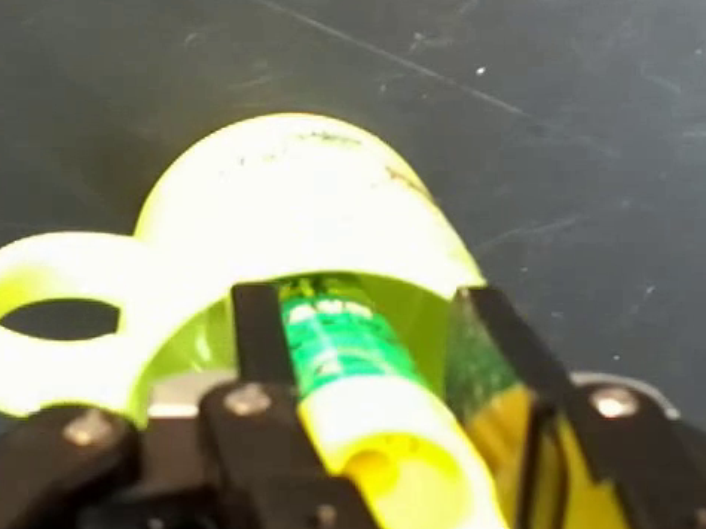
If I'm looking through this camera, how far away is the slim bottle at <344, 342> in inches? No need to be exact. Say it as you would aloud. Seven inches.
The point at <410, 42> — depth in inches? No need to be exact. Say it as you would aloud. Eleven inches.
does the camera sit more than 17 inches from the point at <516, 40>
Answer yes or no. No.
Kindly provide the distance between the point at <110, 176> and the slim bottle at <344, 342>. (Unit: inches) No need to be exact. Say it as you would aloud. Five inches.
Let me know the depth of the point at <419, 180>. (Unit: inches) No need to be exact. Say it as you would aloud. Eleven inches.
